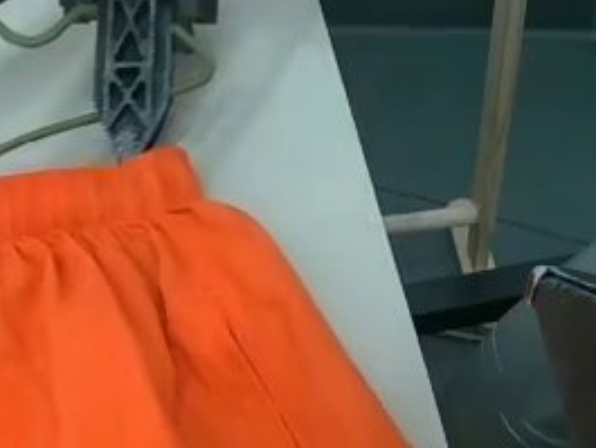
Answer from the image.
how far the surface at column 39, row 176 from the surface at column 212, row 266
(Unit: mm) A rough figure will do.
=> 79 millimetres
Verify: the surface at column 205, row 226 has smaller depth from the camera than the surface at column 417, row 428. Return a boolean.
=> False
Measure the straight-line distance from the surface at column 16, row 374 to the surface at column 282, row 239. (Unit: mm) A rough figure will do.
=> 105 millimetres
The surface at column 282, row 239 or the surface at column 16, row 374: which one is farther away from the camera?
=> The surface at column 282, row 239
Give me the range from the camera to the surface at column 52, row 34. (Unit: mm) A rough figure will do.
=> 418 millimetres
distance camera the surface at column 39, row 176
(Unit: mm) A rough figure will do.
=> 325 millimetres
